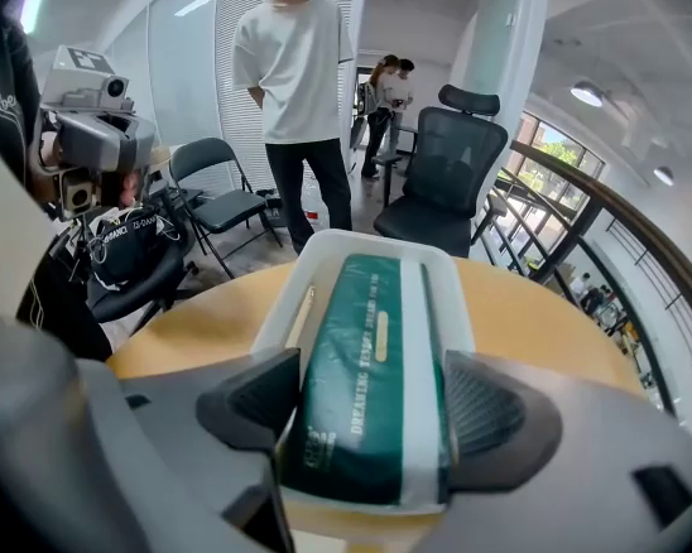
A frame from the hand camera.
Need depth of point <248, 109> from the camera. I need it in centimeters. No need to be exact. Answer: 95 cm
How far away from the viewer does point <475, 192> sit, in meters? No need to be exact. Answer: 0.80 m
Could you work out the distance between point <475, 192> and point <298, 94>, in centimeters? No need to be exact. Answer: 93 cm
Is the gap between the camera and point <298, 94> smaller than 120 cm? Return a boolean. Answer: True
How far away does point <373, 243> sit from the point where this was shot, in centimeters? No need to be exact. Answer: 14 cm
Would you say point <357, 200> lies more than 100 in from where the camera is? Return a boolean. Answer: False
